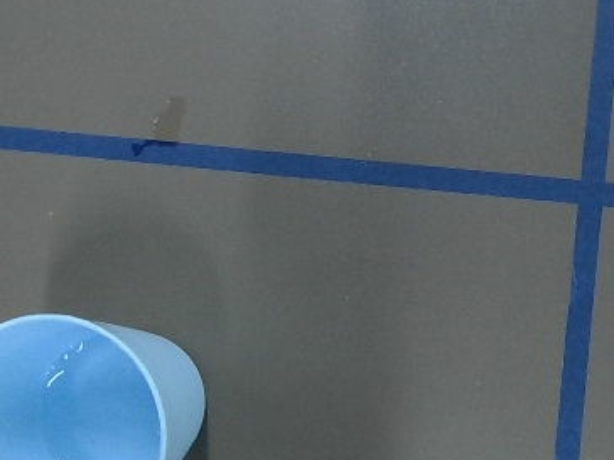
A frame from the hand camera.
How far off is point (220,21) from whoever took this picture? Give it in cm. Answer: 33.5 centimetres.
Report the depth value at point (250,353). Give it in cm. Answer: 32.4 centimetres.
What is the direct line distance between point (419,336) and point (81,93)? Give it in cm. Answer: 17.5 centimetres.
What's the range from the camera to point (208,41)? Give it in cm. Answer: 33.5 centimetres.
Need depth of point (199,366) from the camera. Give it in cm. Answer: 32.7 centimetres.
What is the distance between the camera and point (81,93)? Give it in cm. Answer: 34.2 centimetres.
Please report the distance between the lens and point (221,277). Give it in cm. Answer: 32.8 centimetres.
